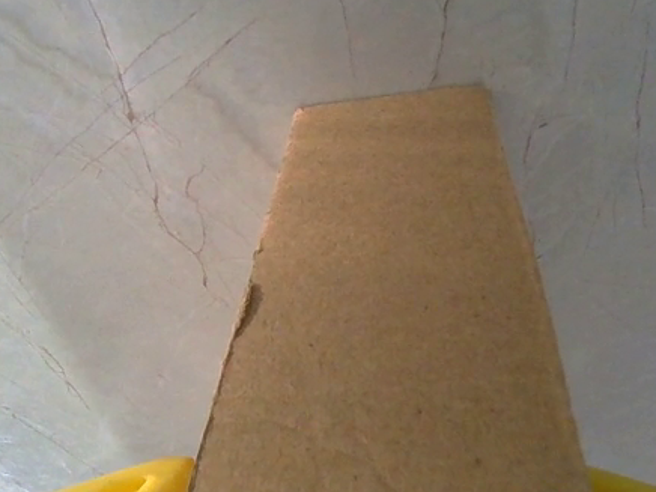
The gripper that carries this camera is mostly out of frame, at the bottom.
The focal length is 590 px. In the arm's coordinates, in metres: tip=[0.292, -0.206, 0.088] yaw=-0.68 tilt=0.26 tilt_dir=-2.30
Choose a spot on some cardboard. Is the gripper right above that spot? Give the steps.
Cardboard: pixel (390, 474)
Where the gripper would land: (362, 218)
Offset right in the picture ~ 0.003 m
Offset up in the picture ~ 0.032 m (measured in the arm's xy plane; from this camera angle, the point appears below the landing spot)
Picture right, in the arm's axes = (cos(yaw), sin(yaw)) = (cos(-0.68), sin(-0.68)) = (0.778, -0.629)
Picture up, in the arm's axes = (-sin(yaw), cos(yaw)) = (0.629, 0.778)
Move = offset right * picture right + offset up * picture up = 0.003 * (0.778, -0.629) + 0.032 * (0.629, 0.778) = (0.022, 0.023) m
Goal = tip + move = (0.292, -0.206) + (0.022, 0.023) = (0.314, -0.183) m
Distance to move = sqrt(0.022**2 + 0.023**2) = 0.032 m
Lined up (within 0.02 m)? 0.032 >= 0.02, so no
